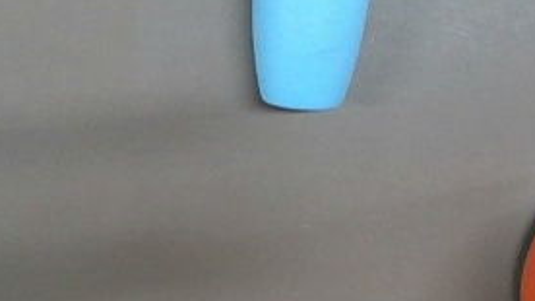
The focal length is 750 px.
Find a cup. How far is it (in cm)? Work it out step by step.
Position in the image: (313, 18)
Endpoints: (251, 21), (367, 21)
Span in the image = 367 - 251 = 116 px
True span ~ 7.1 cm
Depth = focal length * true span / span in the image = 750 * 7.1 / 116 = 45.9 cm
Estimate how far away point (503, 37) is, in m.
0.512
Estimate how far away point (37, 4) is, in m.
0.506
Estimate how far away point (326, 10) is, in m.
0.444
